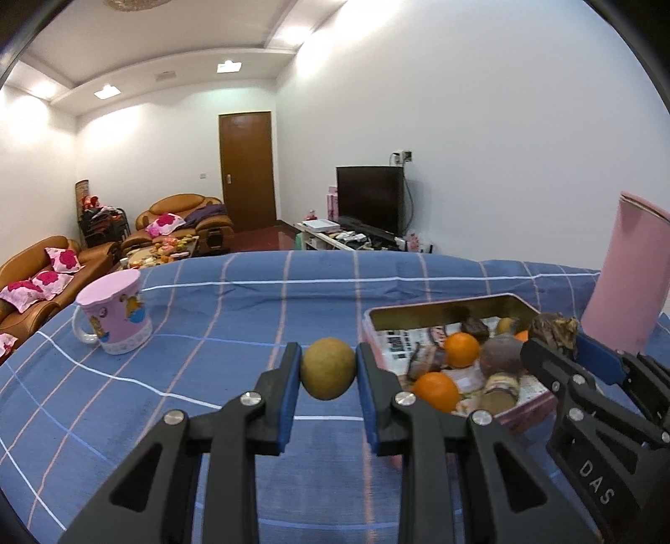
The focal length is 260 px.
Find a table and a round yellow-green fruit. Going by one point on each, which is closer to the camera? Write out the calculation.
Table: pixel (251, 301), depth ≈ 31.7 cm
Round yellow-green fruit: pixel (329, 368), depth ≈ 10.4 cm
Compare the depths: 10.4 < 31.7
Closer: round yellow-green fruit
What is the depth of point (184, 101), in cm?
283.6
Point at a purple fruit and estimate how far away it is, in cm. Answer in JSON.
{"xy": [501, 359], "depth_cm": 17.2}
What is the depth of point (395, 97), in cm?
136.8
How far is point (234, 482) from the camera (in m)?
0.044
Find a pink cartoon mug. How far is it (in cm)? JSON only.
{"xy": [115, 312], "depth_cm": 22.4}
